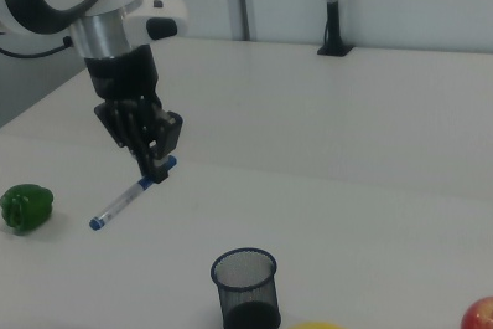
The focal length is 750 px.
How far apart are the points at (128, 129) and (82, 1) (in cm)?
20.6
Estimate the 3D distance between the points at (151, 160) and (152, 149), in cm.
1.7
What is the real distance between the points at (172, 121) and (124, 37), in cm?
10.9
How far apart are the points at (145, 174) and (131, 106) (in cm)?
10.3
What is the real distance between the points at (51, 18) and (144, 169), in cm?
26.9
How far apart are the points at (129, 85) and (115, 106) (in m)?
0.065
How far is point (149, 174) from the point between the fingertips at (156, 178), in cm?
1.1
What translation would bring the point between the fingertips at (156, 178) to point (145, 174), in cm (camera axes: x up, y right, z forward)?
0.4, -1.4, -0.4
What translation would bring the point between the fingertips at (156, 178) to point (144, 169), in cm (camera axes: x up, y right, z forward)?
1.1, -1.5, -0.8
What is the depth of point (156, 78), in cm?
85.9
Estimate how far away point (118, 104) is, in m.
0.885
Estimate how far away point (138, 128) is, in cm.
87.4
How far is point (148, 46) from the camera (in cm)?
83.9
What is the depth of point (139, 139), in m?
0.886
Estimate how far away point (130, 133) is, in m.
0.903
